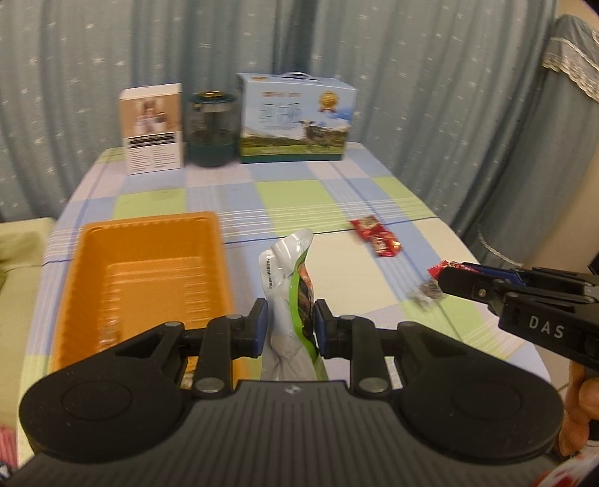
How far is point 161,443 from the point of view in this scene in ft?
0.126

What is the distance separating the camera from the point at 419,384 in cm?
5.6

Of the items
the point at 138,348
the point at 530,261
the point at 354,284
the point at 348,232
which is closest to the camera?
the point at 138,348

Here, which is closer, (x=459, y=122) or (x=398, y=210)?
(x=398, y=210)

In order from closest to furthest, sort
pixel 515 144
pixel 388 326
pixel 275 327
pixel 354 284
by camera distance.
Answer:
pixel 275 327 < pixel 388 326 < pixel 354 284 < pixel 515 144

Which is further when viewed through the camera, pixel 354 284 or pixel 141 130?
pixel 141 130

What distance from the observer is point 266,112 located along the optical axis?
1.907 feet

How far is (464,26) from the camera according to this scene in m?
0.688

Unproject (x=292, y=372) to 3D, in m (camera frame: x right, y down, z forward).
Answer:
(0.000, 0.063, 0.119)

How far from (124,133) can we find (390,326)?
62.2cm

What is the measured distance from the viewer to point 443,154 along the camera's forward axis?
1.110 m

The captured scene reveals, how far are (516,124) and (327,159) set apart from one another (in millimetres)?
1115

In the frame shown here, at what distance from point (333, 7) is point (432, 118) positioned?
649 millimetres

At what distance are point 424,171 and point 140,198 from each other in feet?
3.885

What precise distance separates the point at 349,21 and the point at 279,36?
24.0 centimetres

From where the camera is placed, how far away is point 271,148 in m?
0.643

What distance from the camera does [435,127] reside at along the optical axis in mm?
1037

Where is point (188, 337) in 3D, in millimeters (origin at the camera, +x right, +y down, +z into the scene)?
(-38, 36, 92)

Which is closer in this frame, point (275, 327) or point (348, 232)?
point (275, 327)

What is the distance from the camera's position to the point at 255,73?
63.8 cm

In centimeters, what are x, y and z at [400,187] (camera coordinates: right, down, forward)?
(27.4, -12.5, 66.5)

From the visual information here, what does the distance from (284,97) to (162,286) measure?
18.30 inches

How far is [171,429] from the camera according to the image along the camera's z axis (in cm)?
4.3
